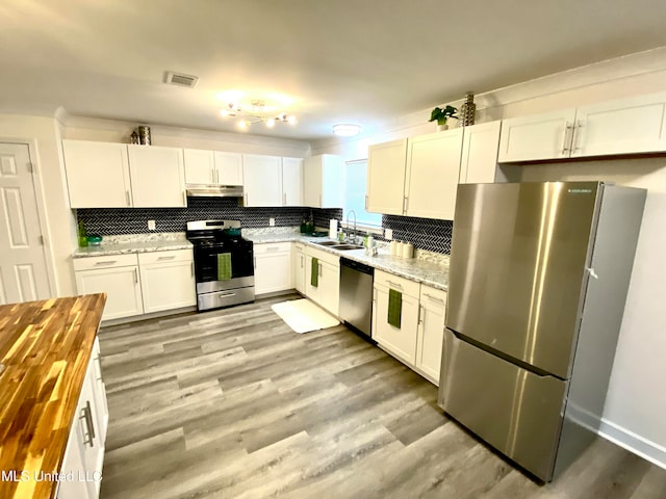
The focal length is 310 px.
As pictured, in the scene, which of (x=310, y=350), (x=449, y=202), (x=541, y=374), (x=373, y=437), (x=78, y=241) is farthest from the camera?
(x=78, y=241)

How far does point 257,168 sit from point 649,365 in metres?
4.49

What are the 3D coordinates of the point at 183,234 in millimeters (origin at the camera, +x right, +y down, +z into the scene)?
(-2121, -214, 4465)

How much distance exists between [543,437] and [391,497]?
3.01ft

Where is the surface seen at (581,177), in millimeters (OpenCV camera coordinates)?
(1711, -499, 2168)

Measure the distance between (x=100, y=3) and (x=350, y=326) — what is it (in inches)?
132

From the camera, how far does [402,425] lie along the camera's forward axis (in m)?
2.23

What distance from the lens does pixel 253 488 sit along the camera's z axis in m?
1.75

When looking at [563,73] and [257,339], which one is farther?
[257,339]

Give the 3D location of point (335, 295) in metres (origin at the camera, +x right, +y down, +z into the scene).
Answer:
(0.03, 0.57, 3.89)

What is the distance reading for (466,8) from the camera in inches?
57.7

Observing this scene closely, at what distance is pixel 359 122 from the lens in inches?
145

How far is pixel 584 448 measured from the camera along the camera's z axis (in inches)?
80.1

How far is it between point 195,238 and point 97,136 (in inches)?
65.2

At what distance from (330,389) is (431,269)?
1408 mm

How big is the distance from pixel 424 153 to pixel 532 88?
90cm

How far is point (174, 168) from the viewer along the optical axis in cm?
404

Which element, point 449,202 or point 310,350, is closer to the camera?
point 449,202

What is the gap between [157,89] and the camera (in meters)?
2.63

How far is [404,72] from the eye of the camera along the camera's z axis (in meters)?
2.21

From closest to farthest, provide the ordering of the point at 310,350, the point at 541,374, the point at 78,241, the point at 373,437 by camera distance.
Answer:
the point at 541,374
the point at 373,437
the point at 310,350
the point at 78,241

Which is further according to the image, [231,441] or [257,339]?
[257,339]

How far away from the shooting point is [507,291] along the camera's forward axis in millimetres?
1867
